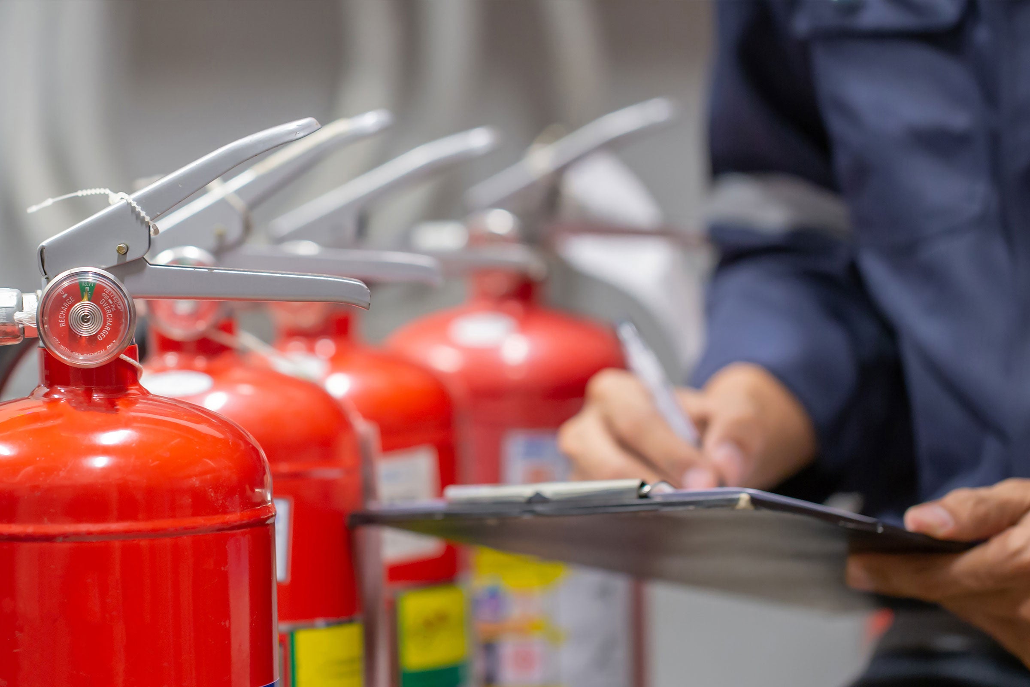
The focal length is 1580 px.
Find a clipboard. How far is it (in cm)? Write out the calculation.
Pixel: (671, 536)
Endpoints: (351, 516), (964, 547)
Size in pixels = sqrt((964 - 351)**2 + (547 - 516)**2) = 614 px
Physical size ~ 30.9 cm
Distance = focal length * physical size / size in pixels = 1580 * 30.9 / 614 = 79.5 cm
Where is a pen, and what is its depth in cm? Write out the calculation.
Pixel: (655, 381)
Endpoints: (619, 321), (694, 445)
Size in pixels = sqrt((694 - 619)**2 + (445 - 321)**2) = 145 px
Physical size ~ 8.7 cm
Distance = focal length * physical size / size in pixels = 1580 * 8.7 / 145 = 94.8 cm
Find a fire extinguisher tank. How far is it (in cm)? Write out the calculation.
Pixel: (394, 419)
Endpoints: (338, 310), (455, 572)
Size in pixels = sqrt((455 - 338)**2 + (572 - 310)**2) = 287 px
Physical size ~ 19.0 cm
Distance = focal length * physical size / size in pixels = 1580 * 19.0 / 287 = 104.6 cm
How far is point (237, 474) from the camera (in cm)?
66.5
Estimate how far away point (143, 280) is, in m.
0.664
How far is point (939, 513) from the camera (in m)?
0.808
